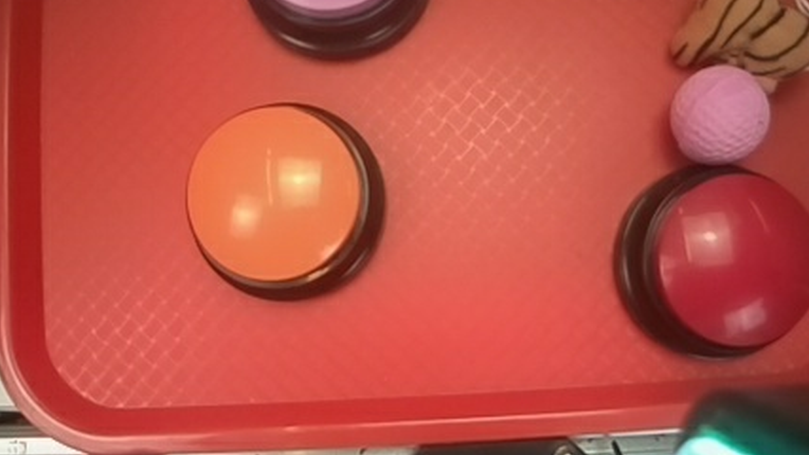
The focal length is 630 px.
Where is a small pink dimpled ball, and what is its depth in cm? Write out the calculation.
Location: (720, 114)
Endpoints: (669, 114), (770, 114)
Span in pixels = 770 - 669 = 101 px
True span ≈ 4.0 cm
Depth = focal length * true span / span in pixels = 630 * 4.0 / 101 = 25.0 cm
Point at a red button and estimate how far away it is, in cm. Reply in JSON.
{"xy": [734, 254], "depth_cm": 25.2}
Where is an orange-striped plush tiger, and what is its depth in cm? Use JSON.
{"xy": [753, 23], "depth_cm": 25.9}
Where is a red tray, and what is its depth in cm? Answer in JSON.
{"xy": [497, 184], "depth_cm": 28.9}
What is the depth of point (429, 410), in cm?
28.0
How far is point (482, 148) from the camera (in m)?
0.290
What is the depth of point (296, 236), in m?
0.257
